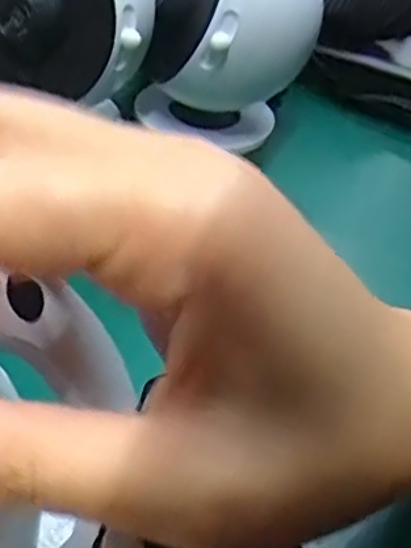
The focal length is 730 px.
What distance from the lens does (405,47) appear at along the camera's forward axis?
51.3cm

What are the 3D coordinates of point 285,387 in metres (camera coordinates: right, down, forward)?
(0.011, 0.016, 0.103)

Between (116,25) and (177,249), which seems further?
(116,25)

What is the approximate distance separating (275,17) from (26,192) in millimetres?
351

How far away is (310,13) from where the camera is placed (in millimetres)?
397

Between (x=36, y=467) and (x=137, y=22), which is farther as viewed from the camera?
(x=137, y=22)

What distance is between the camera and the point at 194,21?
38.8cm

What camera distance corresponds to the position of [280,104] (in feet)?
1.526

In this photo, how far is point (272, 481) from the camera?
10.4cm

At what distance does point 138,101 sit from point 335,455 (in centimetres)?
36.4

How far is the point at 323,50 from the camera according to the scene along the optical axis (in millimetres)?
504

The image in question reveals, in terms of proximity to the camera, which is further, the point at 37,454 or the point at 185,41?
the point at 185,41

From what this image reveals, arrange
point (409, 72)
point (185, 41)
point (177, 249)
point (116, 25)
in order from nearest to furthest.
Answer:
point (177, 249) < point (116, 25) < point (185, 41) < point (409, 72)

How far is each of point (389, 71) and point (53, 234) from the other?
44.4 centimetres

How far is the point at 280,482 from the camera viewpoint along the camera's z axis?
105 mm

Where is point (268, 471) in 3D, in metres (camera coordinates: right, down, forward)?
(0.009, 0.028, 0.104)

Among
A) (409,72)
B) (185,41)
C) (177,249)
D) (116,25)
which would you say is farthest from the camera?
(409,72)

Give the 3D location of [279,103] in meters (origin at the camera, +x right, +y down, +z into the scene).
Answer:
(0.046, -0.108, 0.467)

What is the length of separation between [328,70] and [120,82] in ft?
0.515

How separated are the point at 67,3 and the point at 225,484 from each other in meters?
0.306

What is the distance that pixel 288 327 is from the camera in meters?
0.101

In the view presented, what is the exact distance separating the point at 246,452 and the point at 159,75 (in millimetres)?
347

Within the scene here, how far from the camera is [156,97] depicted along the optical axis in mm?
437
